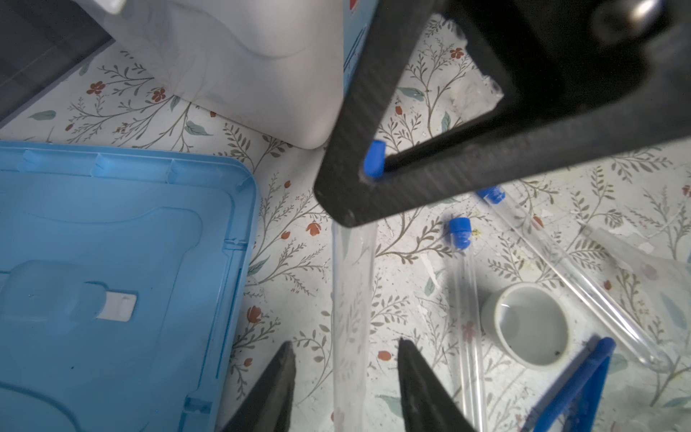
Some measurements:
Taking the camera as the origin, where is the test tube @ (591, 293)? Express it as x, y, z in m along x right, y down, z forward. -> (0.181, 0.053, 0.179)
What translation, in m, carries the fingertip point onto the blue lid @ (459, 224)? Express it along the camera axes: x right, y down, z forward. -> (0.088, -0.045, 0.093)
